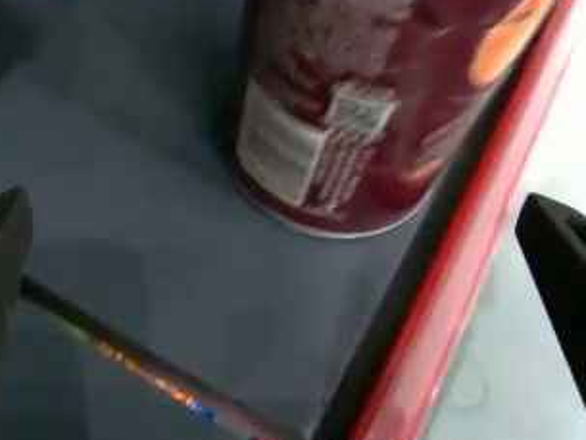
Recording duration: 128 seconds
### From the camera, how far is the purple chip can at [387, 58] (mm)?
around 123 mm

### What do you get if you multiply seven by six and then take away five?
Thirty-seven

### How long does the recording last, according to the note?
The recording lasts 128 seconds.

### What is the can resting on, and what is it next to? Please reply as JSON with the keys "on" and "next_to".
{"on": "dark grey surface", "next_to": "red rim"}

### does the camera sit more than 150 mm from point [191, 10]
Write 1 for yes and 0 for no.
1

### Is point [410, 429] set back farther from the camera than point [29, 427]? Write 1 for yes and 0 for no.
1

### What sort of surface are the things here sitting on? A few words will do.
A smooth, dark grey surface

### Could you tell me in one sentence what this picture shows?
A dark red can stands on a dark grey surface with a red rim, near a thin dark stick with colourful markings, with black gripper fingers at the edges.

